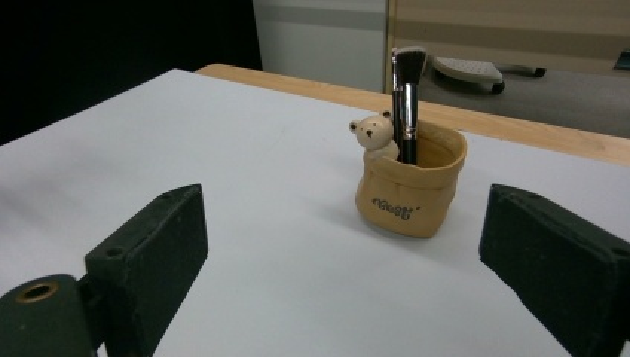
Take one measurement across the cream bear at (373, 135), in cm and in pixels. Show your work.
Physical size: about 3.1 cm
Edges: (368, 116), (379, 157)
Apparent size = sqrt((379 - 368)^2 + (157 - 116)^2) = 42 px
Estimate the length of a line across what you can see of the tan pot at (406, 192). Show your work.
Physical size: about 9.6 cm
Edges: (394, 232), (424, 122)
Apparent size = sqrt((424 - 394)^2 + (232 - 122)^2) = 114 px
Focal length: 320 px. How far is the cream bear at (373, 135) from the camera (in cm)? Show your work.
Depth = focal length * physical size / apparent size = 320 * 3.1 / 42 = 23.6 cm
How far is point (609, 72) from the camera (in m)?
1.082
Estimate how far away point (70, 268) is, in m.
0.282
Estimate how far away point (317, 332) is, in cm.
22.1
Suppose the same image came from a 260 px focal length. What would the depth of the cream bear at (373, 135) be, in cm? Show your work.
Depth = focal length * physical size / apparent size = 260 * 3.1 / 42 = 19.2 cm
